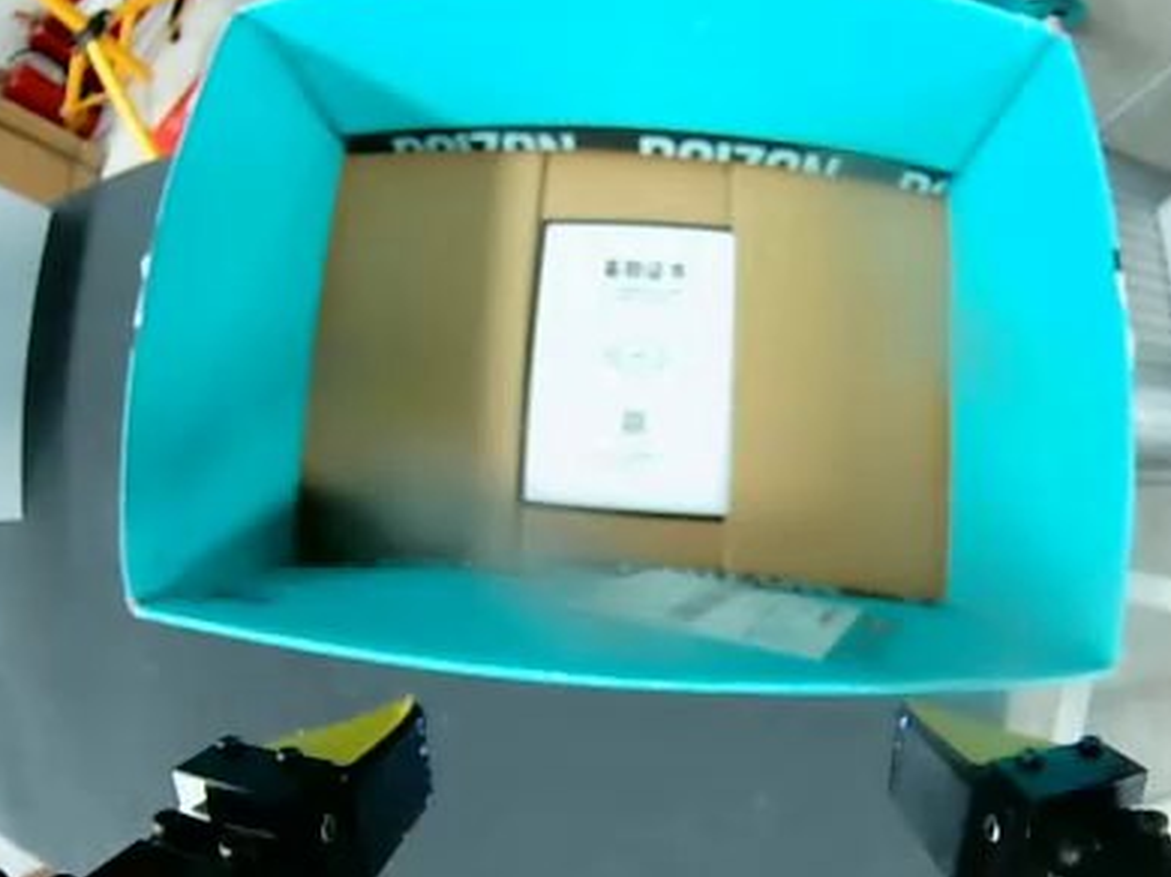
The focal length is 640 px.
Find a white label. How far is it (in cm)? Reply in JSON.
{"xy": [626, 418], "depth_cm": 34.5}
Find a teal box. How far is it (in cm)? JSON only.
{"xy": [325, 67], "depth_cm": 24.9}
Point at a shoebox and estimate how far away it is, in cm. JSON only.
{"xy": [445, 427], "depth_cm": 34.3}
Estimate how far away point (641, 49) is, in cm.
25.5
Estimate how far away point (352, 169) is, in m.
0.338
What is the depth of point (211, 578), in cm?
24.7
